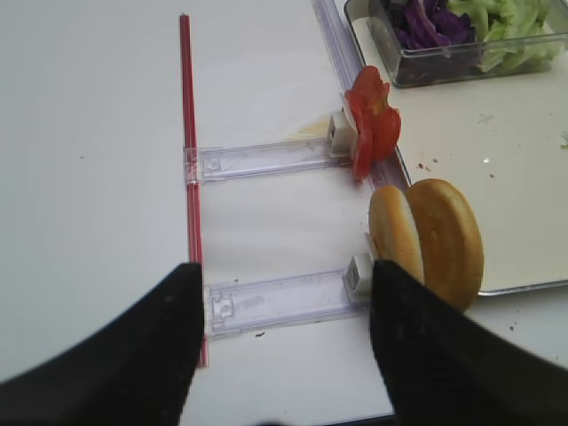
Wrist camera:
Query: What's the depth of the red strip in this frame?
Result: About 37.3 cm.
Query: Estimate the left/right move needed to align the gripper with the red strip.
Result: Left 7.7 cm.
